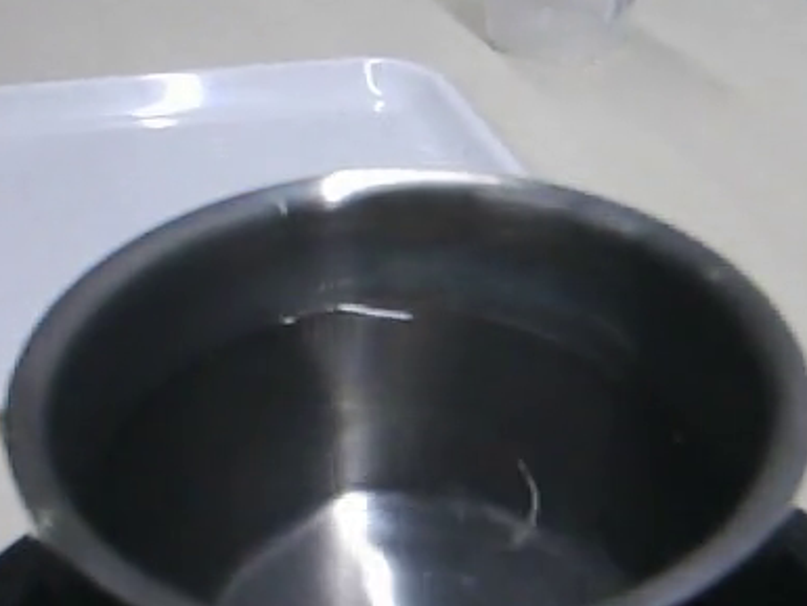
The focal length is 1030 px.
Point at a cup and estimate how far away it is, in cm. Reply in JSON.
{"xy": [401, 464], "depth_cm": 14.6}
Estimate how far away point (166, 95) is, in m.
0.425
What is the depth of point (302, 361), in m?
0.141
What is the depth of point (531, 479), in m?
0.143
